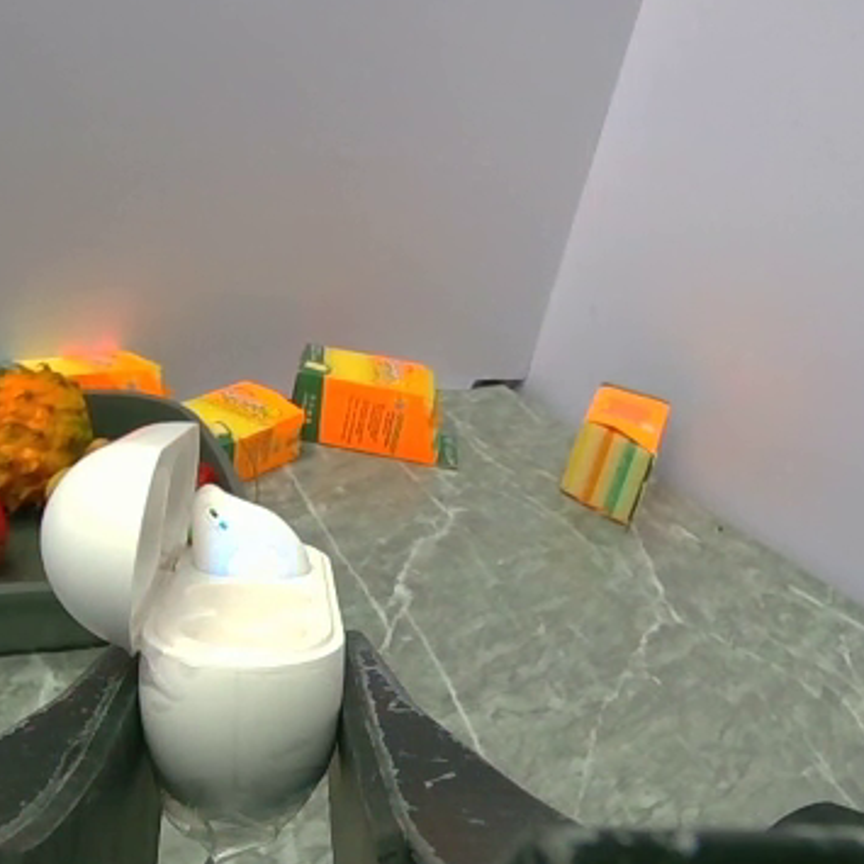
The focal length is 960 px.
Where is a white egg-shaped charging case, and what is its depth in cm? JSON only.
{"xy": [239, 648], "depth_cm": 10.5}
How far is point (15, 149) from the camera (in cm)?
70.0
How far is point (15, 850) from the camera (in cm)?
6.4
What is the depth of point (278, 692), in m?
0.104
